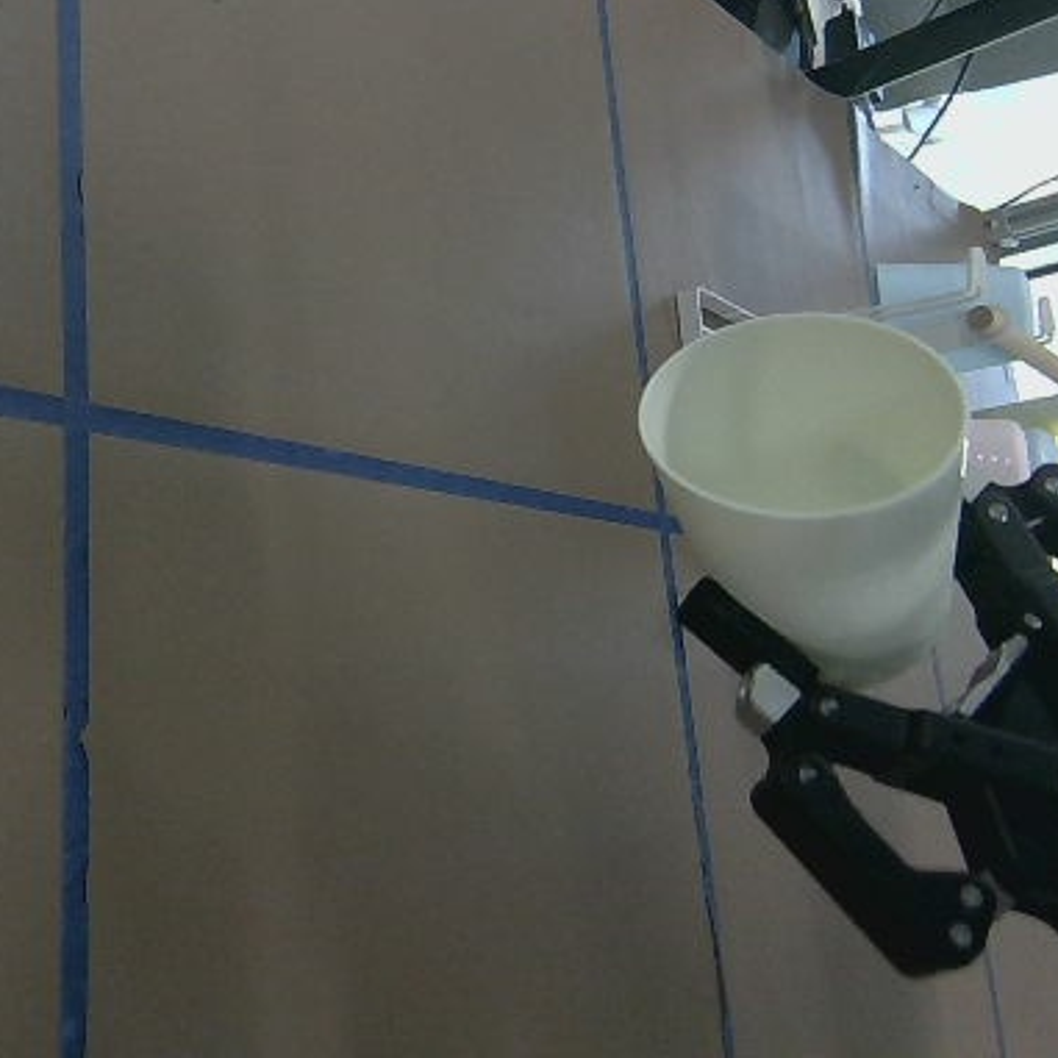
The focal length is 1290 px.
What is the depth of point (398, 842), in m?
0.495
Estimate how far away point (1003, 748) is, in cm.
31.9
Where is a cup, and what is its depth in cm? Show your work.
Position in the image: (801, 434)
Endpoints: (786, 638), (810, 314)
Apparent size = √((810 − 786)² + (638 − 314)²) = 325 px
Real size ≈ 8.7 cm
Distance from the camera = focal length × real size ÷ apparent size = 1290 × 8.7 ÷ 325 = 34.5 cm
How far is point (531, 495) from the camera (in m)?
0.616
